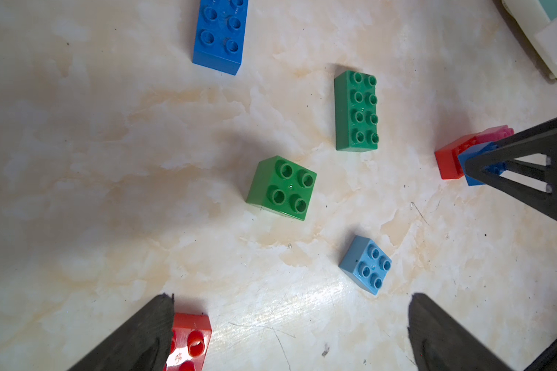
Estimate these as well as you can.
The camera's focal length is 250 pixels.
**Question:** Is your hand currently to the right of the light blue square near (366, 264)?
**Answer:** No

**Question:** Is the small green brick near (281, 188) on the right-hand or left-hand side of the light blue square near (366, 264) in this picture?
**Answer:** left

**Question:** Assuming the small green brick near (281, 188) stays put, should the light blue square near (366, 264) be carried down or up in the picture to reach it?
**Answer:** up

